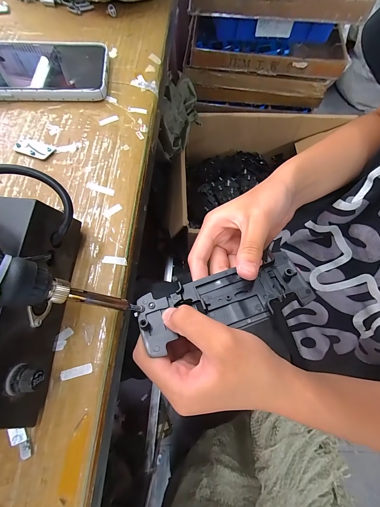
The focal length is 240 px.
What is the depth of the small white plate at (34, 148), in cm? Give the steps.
Opposite edges: (15, 143), (52, 154)
True span: about 3.5 cm
Apparent span = sqrt((52 - 15)^2 + (154 - 143)^2) = 39 px
Distance from the camera = focal length * true span / apparent span = 240 * 3.5 / 39 = 21.5 cm
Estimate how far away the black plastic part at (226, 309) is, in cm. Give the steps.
Opposite edges: (136, 301), (309, 303)
True span: about 13.0 cm
Apparent span = sqrt((309 - 136)^2 + (303 - 301)^2) = 173 px
Distance from the camera = focal length * true span / apparent span = 240 * 13.0 / 173 = 18.0 cm
